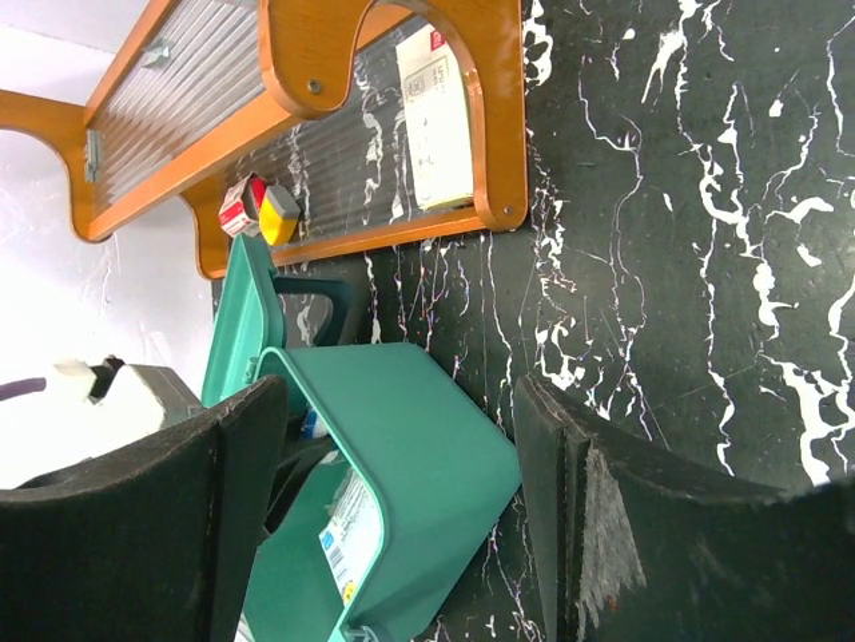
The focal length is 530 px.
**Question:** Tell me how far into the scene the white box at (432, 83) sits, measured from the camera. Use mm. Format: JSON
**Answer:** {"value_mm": 330}

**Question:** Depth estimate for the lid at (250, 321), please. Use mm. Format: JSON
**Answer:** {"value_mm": 507}

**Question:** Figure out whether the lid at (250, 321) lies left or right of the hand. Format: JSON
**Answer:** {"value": "left"}

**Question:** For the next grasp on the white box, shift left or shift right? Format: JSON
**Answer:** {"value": "right"}

